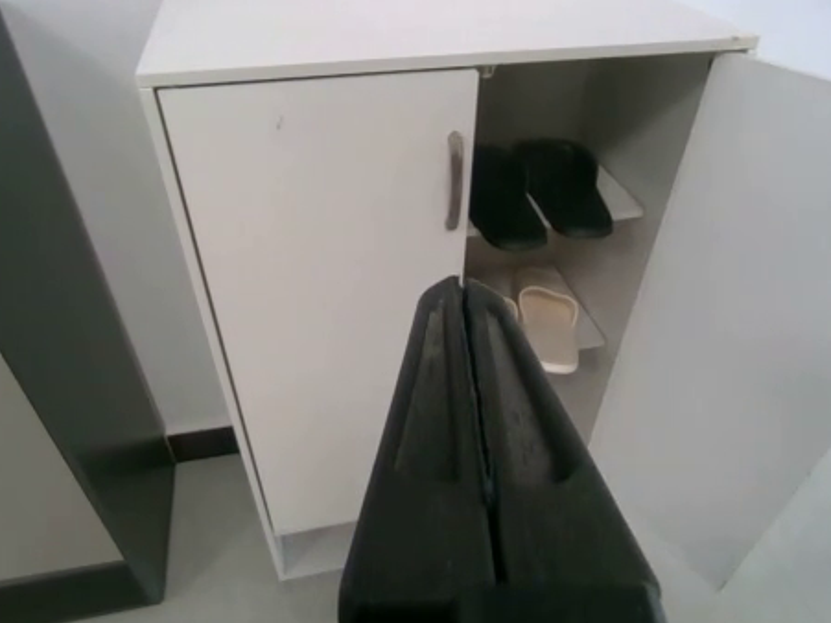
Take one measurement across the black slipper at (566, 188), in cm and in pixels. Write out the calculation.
Physical span ~ 7.7 cm
Opposite edges: (533, 200), (595, 178)
Apparent span = sqrt((595 - 533)**2 + (200 - 178)**2) = 66 px
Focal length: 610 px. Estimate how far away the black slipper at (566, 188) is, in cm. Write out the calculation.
Distance from the camera = focal length * physical span / apparent span = 610 * 7.7 / 66 = 71.2 cm
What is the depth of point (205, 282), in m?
0.52
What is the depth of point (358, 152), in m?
0.48
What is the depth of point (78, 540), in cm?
72.7
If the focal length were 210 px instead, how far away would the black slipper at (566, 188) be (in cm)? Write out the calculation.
Distance from the camera = focal length * physical span / apparent span = 210 * 7.7 / 66 = 24.5 cm
